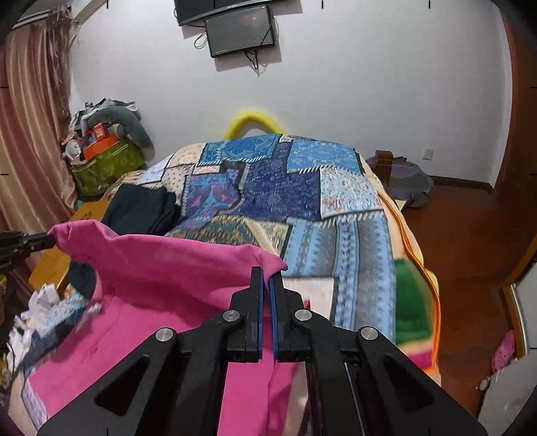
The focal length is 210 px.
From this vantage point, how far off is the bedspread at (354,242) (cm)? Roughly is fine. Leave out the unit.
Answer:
33
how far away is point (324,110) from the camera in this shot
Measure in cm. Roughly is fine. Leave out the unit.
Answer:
117
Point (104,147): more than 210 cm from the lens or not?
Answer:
No
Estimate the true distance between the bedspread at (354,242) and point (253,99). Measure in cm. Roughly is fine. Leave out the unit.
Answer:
120
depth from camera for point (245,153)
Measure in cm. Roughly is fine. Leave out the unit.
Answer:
63
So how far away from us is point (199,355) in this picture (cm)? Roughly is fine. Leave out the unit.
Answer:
6
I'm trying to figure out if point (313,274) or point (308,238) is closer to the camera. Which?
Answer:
point (313,274)
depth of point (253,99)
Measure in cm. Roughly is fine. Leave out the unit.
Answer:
120
